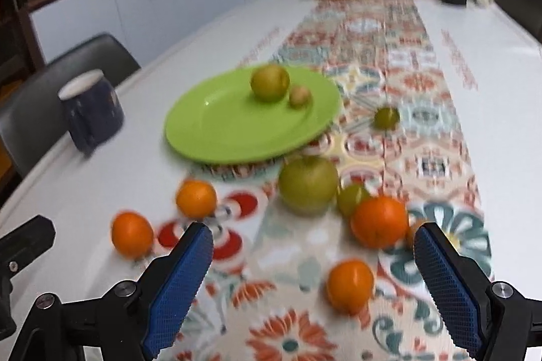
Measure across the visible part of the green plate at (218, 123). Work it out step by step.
Real size ≈ 21.5 cm
Opposite edges: (164, 128), (340, 99)
Size in the image = sqrt((340 - 164)^2 + (128 - 99)^2) = 178 px
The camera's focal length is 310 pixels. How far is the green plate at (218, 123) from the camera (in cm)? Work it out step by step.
Depth = focal length * real size / size in the image = 310 * 21.5 / 178 = 37.4 cm
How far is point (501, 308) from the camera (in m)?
0.061
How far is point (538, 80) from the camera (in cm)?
42.6
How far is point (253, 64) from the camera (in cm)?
52.7
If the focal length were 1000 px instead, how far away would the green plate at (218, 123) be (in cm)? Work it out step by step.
Depth = focal length * real size / size in the image = 1000 * 21.5 / 178 = 120.8 cm
